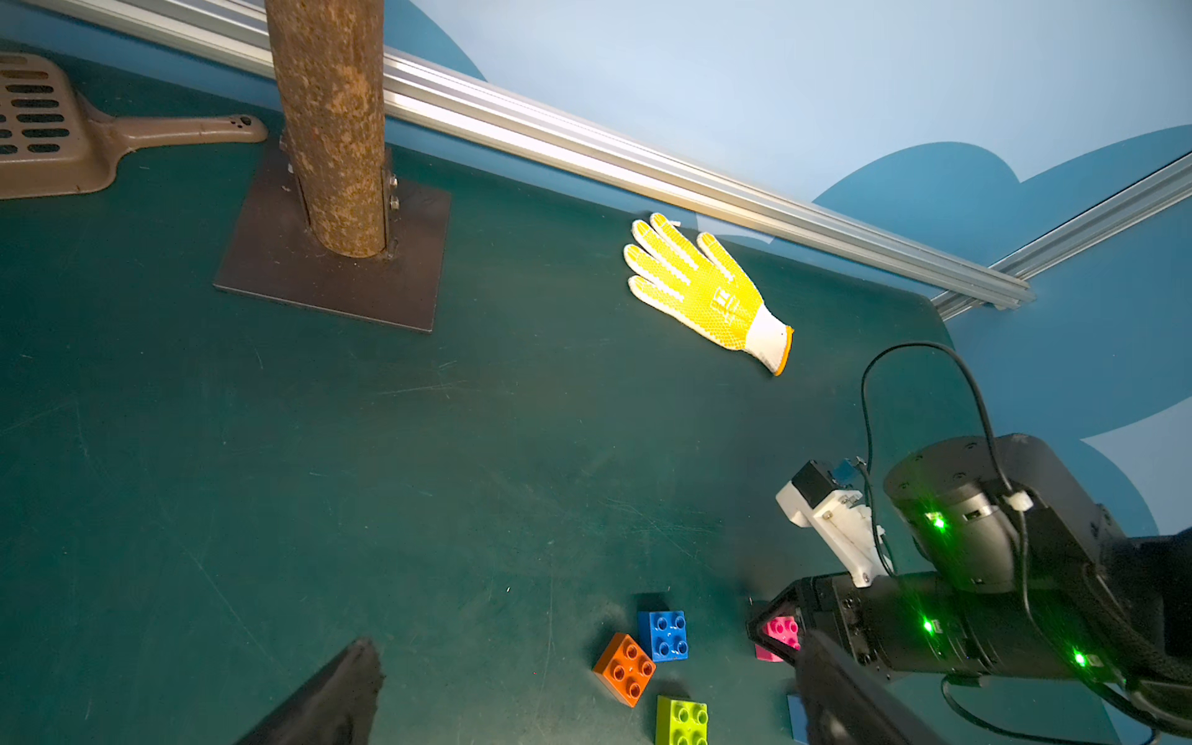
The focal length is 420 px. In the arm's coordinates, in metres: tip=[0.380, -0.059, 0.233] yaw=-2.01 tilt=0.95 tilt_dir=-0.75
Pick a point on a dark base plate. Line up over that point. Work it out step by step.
Dark base plate: pixel (279, 265)
Spot straight below the gripper: (462, 604)
Offset right in the picture ≈ -0.157 m
Offset up in the picture ≈ 0.216 m
Picture right, in the arm's axes = (cos(yaw), sin(yaw)) = (cos(-2.01), sin(-2.01)) = (-0.425, -0.905)
Picture up, in the arm's axes = (-sin(yaw), cos(yaw)) = (0.905, -0.425)
Move = offset right × picture right + offset up × picture up = -0.157 × (-0.425, -0.905) + 0.216 × (0.905, -0.425) = (0.262, 0.050) m
Target = tip + move = (0.380, -0.059) + (0.262, 0.050) = (0.642, -0.009) m
Length of the move = √(0.262² + 0.050²) = 0.267 m
Lined up before moving (within 0.02 m)? 0.267 ≥ 0.02, so no
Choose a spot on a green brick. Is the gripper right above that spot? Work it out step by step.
Green brick: pixel (680, 715)
Spot straight below the gripper: (462, 604)
Offset right in the picture ≈ 0.156 m
Offset up in the picture ≈ -0.069 m
Picture right, in the arm's axes = (cos(yaw), sin(yaw)) = (cos(-2.01), sin(-2.01)) = (-0.425, -0.905)
Picture up, in the arm's axes = (-sin(yaw), cos(yaw)) = (0.905, -0.425)
Move = offset right × picture right + offset up × picture up = 0.156 × (-0.425, -0.905) + (-0.069) × (0.905, -0.425) = (-0.129, -0.112) m
Target = tip + move = (0.380, -0.059) + (-0.129, -0.112) = (0.251, -0.171) m
Length of the move = √((-0.129)² + (-0.112)²) = 0.171 m
Lined up (within 0.02 m)? 0.171 ≥ 0.02, so no
